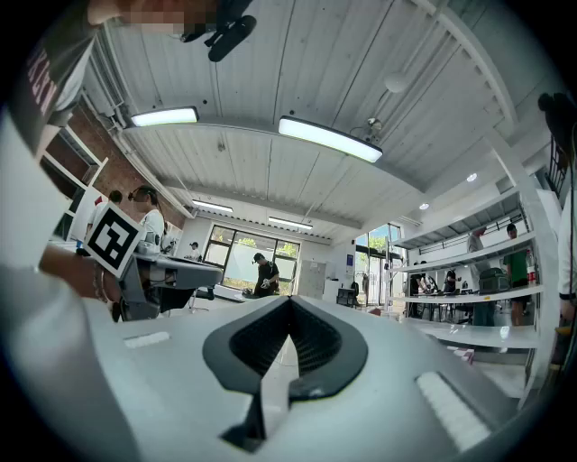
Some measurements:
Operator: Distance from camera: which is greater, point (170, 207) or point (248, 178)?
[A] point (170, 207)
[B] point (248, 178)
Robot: A
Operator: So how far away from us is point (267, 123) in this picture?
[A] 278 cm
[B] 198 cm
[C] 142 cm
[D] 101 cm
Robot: C
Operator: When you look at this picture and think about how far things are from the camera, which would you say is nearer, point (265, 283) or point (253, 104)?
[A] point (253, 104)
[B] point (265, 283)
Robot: A
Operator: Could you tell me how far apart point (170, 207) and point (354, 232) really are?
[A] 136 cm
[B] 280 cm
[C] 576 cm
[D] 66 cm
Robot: C
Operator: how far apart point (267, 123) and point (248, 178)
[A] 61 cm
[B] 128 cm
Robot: B
